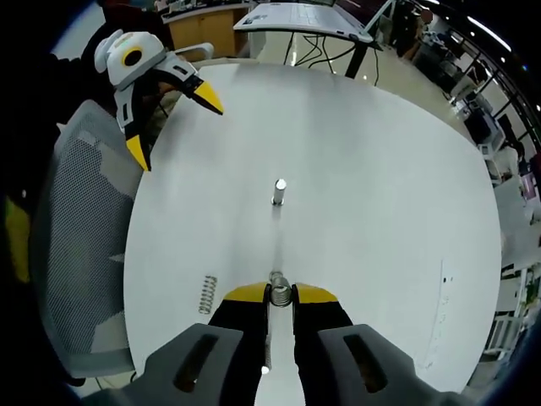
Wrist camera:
1. Checking: how far is the surface at x=371, y=299 from the surface at x=334, y=271?
3.0 in
2. In terms of depth, which comes first from the camera: the surface at x=325, y=162 or the surface at x=371, y=299?
The surface at x=371, y=299
3. Distance of the surface at x=334, y=271 from the lens?
8.5 in
4. camera to the surface at x=204, y=271 distance pls
8.1 in
